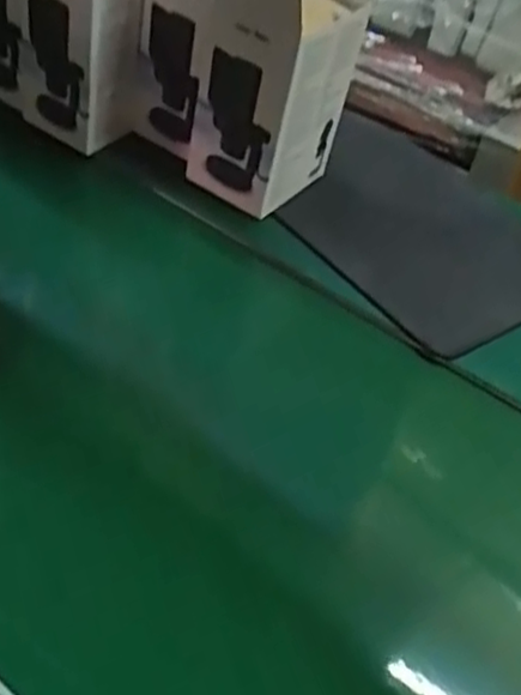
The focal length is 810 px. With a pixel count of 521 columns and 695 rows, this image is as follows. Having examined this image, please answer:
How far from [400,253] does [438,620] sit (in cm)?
88.0

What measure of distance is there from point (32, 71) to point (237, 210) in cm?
32.0

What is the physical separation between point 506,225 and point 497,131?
1.462 ft

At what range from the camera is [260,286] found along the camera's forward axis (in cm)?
109.3

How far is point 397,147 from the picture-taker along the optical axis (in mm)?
1013

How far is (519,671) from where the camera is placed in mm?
1543

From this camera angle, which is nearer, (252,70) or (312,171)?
(252,70)

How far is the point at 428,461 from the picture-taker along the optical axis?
1506 mm

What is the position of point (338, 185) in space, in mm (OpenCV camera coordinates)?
(97, -203, 1009)

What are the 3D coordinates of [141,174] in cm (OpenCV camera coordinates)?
(-15.6, -22.8, 105.6)

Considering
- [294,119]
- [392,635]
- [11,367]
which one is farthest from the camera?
[392,635]

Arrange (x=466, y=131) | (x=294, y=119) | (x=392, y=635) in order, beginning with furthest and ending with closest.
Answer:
(x=392, y=635), (x=466, y=131), (x=294, y=119)

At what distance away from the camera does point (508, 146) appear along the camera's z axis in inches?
54.83

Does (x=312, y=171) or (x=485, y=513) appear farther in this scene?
(x=485, y=513)

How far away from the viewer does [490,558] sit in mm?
1542

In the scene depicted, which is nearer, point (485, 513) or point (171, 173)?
point (171, 173)

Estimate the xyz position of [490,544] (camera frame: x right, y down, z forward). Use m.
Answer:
(0.418, 0.357, 1.530)

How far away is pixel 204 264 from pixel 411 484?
68.2 cm

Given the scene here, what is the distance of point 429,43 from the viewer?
150.2 cm

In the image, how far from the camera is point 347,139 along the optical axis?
100.4 cm

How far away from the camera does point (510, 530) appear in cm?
149.8

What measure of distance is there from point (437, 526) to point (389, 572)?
0.144 meters

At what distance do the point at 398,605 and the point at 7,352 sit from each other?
3.678ft
